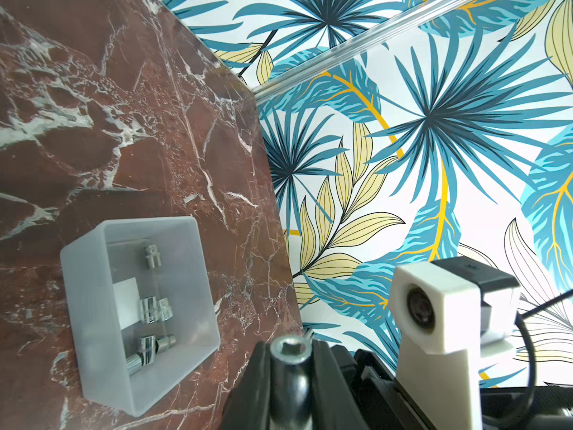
- Find the depth of the surface at [428, 215].
- 63 centimeters or so.
- I need to know: is the surface at [114, 141] over 20 centimeters from the camera?
- Yes.
- Who's closer to the camera, the surface at [330, 111] or the surface at [87, 70]?
- I'd say the surface at [87, 70].
- What's the distance to the surface at [220, 283] from the camera position?
- Its depth is about 41 centimeters.
- how about the surface at [154, 370], is it farther than 40 centimeters from the camera
- No.
